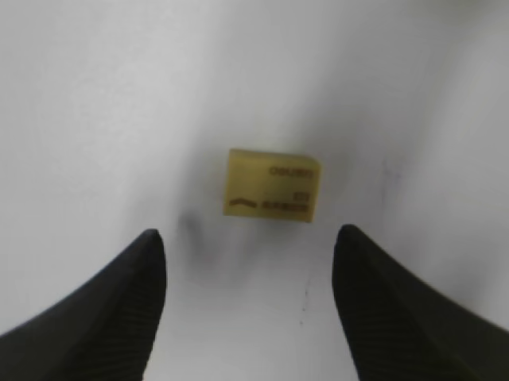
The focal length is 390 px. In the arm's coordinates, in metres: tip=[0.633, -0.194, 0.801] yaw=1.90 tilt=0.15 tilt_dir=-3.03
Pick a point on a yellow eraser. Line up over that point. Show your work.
Yellow eraser: at (269, 186)
Spot straight below the gripper: (248, 226)
Offset right in the image ≈ 0.006 m
Offset up in the image ≈ 0.019 m
Image right, in the arm's axes = (cos(yaw), sin(yaw)) = (cos(1.90), sin(1.90)) = (-0.323, 0.946)
Image up, in the arm's axes = (-sin(yaw), cos(yaw)) = (-0.946, -0.323)
Move = offset right * image right + offset up * image up = 0.006 * (-0.323, 0.946) + 0.019 * (-0.946, -0.323) = (-0.020, 0.000) m
New position = tip + move = (0.633, -0.194) + (-0.020, 0.000) = (0.613, -0.194) m
Distance to move = sqrt((-0.020)^2 + 0.000^2) = 0.02000 m
Lined up before moving (within 0.02 m)? 0.02000 >= 0.02, so no
